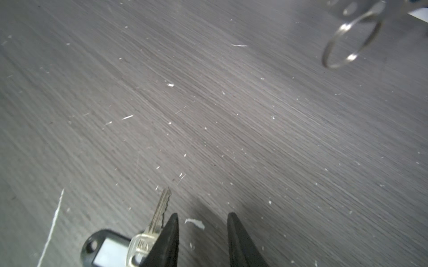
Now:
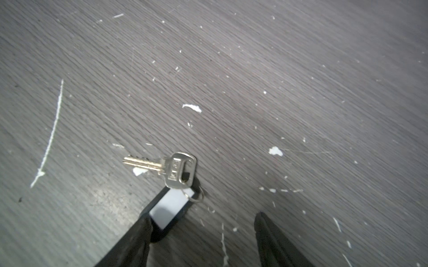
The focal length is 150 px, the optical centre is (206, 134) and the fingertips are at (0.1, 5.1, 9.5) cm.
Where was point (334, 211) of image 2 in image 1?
out of view
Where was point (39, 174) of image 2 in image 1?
out of view
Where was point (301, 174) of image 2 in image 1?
out of view
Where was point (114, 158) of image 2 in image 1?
out of view
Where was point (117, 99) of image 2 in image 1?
[116, 213]
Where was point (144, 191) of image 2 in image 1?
out of view
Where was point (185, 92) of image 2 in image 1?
[188, 204]
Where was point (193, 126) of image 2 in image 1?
[196, 248]
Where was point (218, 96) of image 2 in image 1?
[222, 207]
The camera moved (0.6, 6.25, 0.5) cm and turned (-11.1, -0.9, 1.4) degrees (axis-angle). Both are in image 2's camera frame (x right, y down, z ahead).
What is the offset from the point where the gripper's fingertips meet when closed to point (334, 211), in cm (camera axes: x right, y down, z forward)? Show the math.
Same point in image 1: out of view, so can't triangulate
Depth by eye ≈ 11.1 cm
Right of the camera ≈ 9.5 cm
Down from the camera ≈ 5.3 cm
Offset = (right, down, depth) - fingertips = (9.5, 5.3, 11.1) - (0.1, 5.1, 9.5) = (9.4, 0.2, 1.6) cm
If I closed now, would that point be between the fingertips? no
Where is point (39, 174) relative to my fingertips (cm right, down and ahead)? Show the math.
Same point in image 1: out of view, so can't triangulate
Depth by eye ≈ 10.4 cm
Right of the camera ≈ -11.6 cm
Down from the camera ≈ 2.6 cm
Offset = (right, down, depth) - fingertips = (-11.6, 2.6, 10.4) - (0.1, 5.1, 9.5) = (-11.7, -2.5, 0.9) cm
If I closed now, would that point be between the fingertips? no
